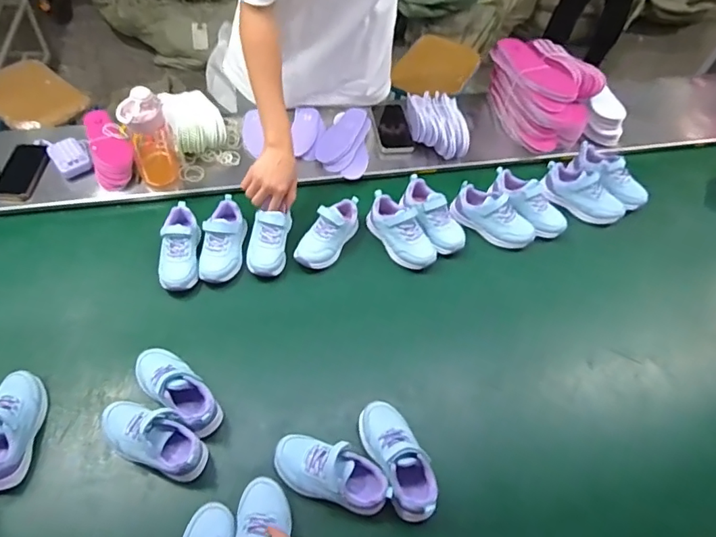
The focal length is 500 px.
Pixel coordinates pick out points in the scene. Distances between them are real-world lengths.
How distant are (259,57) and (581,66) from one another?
0.71 m

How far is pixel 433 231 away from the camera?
97.0cm

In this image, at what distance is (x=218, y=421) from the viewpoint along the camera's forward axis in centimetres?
75.2

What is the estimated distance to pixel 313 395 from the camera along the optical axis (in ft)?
2.70

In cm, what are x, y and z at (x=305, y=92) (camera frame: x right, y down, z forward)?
(-11.7, -38.5, 108.1)

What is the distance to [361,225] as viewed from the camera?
100.7 cm

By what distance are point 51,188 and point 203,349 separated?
50.3cm

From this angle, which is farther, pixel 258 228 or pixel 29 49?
pixel 29 49

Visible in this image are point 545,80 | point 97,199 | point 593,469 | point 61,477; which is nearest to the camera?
point 61,477

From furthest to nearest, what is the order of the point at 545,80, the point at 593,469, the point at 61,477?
the point at 545,80
the point at 593,469
the point at 61,477

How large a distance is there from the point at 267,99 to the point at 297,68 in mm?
202

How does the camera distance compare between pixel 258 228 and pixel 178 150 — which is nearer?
pixel 258 228

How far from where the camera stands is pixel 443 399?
32.51 inches

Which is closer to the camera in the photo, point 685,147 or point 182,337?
point 182,337

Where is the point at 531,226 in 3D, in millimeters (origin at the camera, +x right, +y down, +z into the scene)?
(332, -82, 997)

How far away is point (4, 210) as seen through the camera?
3.078ft

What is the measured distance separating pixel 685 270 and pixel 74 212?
1.21m

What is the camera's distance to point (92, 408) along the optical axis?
2.468ft

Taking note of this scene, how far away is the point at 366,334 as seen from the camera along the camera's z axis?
0.91m

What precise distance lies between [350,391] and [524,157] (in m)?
0.69

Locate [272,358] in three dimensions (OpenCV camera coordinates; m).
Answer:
(-0.149, 0.155, 0.848)

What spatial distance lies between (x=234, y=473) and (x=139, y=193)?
0.60 m

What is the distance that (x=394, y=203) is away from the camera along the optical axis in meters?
0.99
